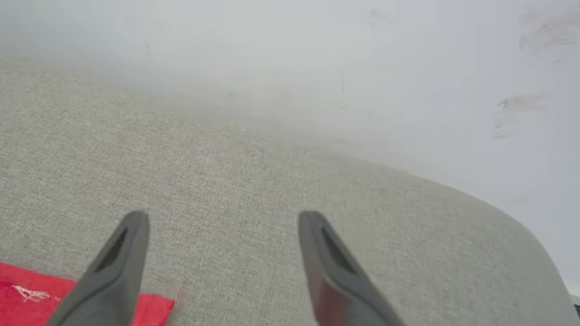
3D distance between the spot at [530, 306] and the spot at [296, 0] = 0.38 m
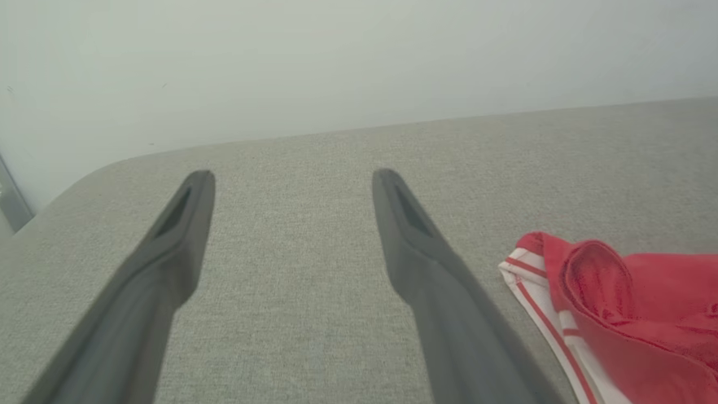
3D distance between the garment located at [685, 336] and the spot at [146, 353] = 0.22 m
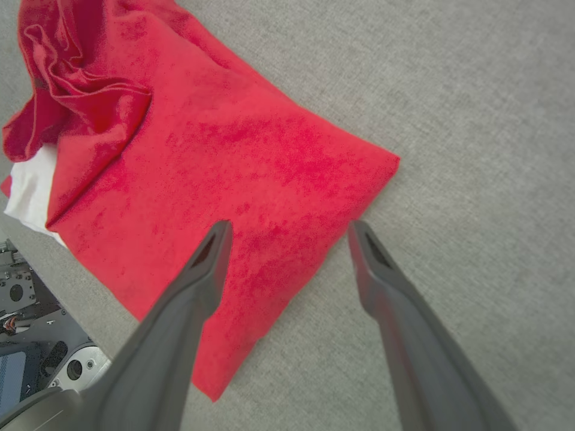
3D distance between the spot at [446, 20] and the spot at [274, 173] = 0.14 m
